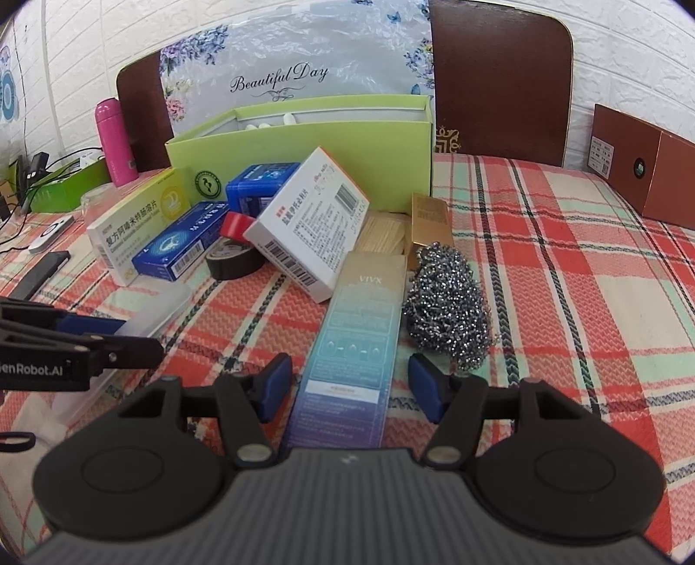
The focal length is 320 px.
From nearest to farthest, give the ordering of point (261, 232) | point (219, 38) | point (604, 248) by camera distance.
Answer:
point (261, 232), point (604, 248), point (219, 38)

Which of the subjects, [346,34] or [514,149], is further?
[514,149]

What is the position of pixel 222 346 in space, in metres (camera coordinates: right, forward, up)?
(-0.077, 0.184, -0.039)

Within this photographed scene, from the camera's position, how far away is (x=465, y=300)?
0.157 metres

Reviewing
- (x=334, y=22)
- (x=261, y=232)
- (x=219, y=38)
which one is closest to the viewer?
(x=261, y=232)

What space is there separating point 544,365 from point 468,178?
25.9 centimetres

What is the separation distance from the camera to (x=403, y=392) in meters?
0.154

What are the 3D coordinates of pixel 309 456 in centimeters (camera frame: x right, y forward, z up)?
(-0.8, 5.6, -3.4)

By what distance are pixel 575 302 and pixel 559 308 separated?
1.9 cm

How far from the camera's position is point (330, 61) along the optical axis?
0.397 m

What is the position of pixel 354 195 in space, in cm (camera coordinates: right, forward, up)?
(0.5, 25.4, 7.0)

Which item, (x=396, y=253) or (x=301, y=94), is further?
(x=301, y=94)

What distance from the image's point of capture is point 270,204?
189 mm

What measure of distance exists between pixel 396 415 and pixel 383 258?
0.329 ft

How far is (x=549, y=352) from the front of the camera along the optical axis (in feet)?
0.524

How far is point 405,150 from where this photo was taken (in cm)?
25.3

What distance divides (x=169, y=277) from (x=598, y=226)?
0.411 m

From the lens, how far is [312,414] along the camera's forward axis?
11.3 centimetres

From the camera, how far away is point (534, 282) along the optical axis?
0.209 meters

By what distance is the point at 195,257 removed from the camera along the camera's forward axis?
26.3 cm

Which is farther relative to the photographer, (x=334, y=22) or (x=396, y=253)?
(x=334, y=22)

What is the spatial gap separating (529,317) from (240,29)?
555 millimetres

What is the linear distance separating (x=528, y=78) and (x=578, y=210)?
219 mm
